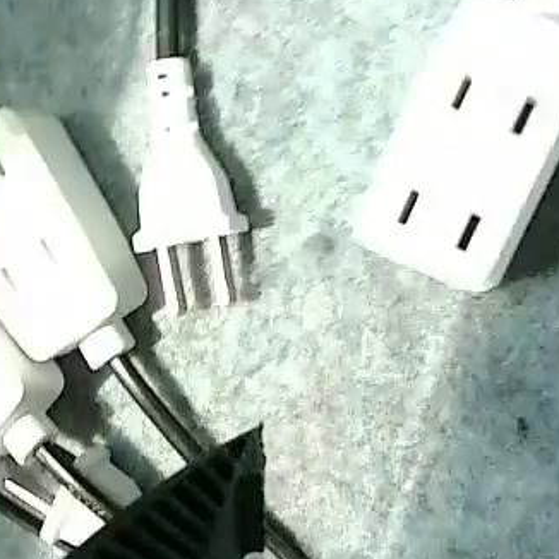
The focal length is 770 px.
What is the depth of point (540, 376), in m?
0.161
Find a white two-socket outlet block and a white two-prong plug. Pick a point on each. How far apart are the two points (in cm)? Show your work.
White two-socket outlet block: pixel (16, 196), depth: about 16.4 cm
White two-prong plug: pixel (187, 201), depth: about 16.5 cm
Gap across the image: about 3.6 cm
Depth gap = 16.5 - 16.4 = 0.1 cm
Straight-line distance = sqrt(gap across the image^2 + depth gap^2) = sqrt(3.6^2 + 0.1^2) = 3.6 cm
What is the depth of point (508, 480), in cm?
16.7
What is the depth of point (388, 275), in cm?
16.6
